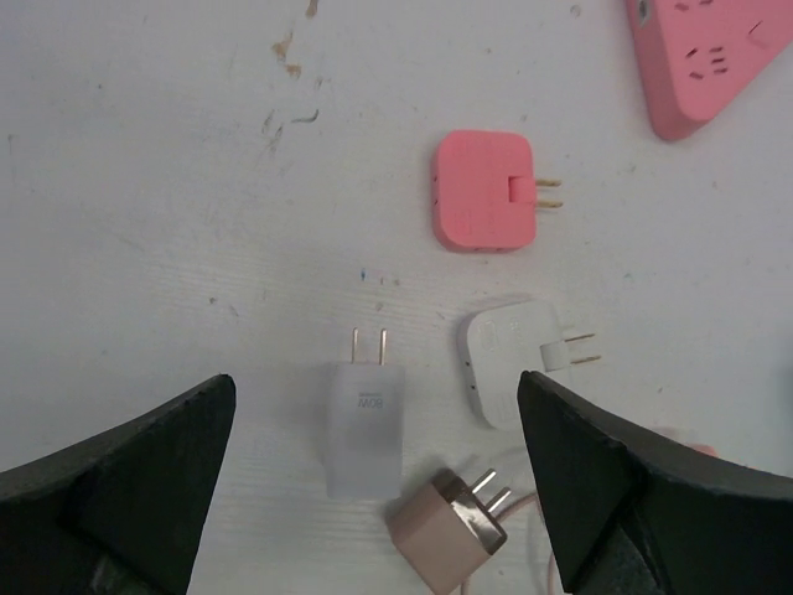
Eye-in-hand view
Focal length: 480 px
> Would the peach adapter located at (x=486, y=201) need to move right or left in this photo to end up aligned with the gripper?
Left.
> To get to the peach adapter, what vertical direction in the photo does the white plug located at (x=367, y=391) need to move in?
Up.
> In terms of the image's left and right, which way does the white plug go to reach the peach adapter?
Right.
